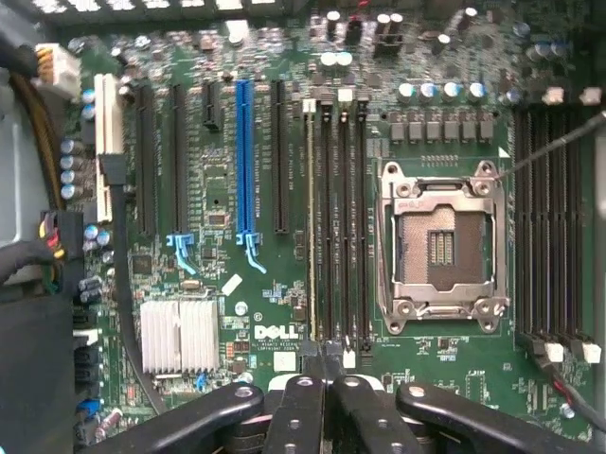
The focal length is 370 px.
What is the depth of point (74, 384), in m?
0.208
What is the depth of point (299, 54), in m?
0.226
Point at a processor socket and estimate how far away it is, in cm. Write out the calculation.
Pixel: (440, 226)
Endpoints: (441, 178), (442, 319)
Apparent size = sqrt((442 - 441)**2 + (319 - 178)**2) = 141 px
True size ~ 8.3 cm
Depth = focal length * true size / apparent size = 370 * 8.3 / 141 = 21.8 cm
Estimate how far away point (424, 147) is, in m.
0.223
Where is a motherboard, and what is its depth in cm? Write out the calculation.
Pixel: (318, 194)
Endpoints: (87, 219), (592, 219)
Apparent size = 592 - 87 = 505 px
True size ~ 30.5 cm
Depth = focal length * true size / apparent size = 370 * 30.5 / 505 = 22.3 cm
